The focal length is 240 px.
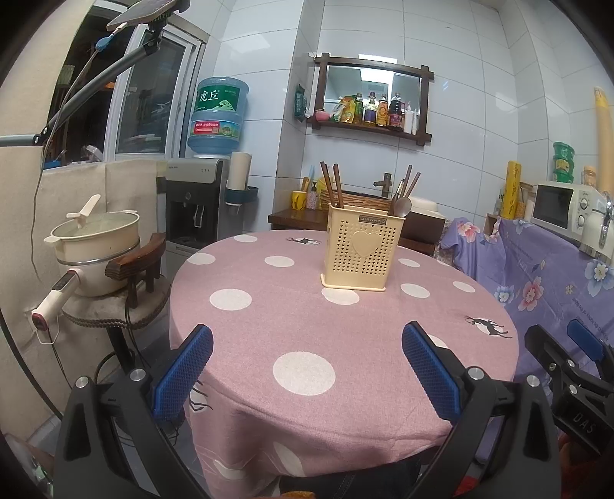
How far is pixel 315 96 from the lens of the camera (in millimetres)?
1265

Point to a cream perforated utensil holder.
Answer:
[361,249]

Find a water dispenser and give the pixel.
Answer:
(200, 204)

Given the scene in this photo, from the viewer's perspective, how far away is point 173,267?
3.515 feet

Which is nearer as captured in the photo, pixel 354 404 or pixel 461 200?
pixel 354 404

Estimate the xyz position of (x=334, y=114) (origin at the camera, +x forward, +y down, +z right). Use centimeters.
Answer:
(121.6, -85.4, 16.1)

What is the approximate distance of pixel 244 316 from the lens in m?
0.33

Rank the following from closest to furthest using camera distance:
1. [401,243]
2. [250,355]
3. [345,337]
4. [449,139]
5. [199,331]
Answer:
[199,331]
[250,355]
[345,337]
[401,243]
[449,139]

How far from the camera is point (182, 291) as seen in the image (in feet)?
1.19

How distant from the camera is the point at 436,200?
4.237ft

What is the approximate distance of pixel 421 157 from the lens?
4.060 feet

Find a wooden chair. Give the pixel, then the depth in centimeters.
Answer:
[135, 264], 41.4 centimeters

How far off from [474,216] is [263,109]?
4.686ft

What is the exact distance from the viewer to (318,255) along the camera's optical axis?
0.63 meters

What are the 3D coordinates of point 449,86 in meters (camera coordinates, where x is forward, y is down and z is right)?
(1.011, -1.108, 0.926)

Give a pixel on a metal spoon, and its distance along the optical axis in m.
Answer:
[403, 206], 0.413 m

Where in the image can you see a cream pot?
(95,235)

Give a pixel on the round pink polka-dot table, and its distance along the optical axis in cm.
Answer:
[307, 334], 30.9 cm

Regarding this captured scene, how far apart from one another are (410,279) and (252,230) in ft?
2.95

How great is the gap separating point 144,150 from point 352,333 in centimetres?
117.4

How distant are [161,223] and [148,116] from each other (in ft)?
1.90

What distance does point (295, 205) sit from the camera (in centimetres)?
134.9

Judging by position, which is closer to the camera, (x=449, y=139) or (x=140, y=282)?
(x=140, y=282)
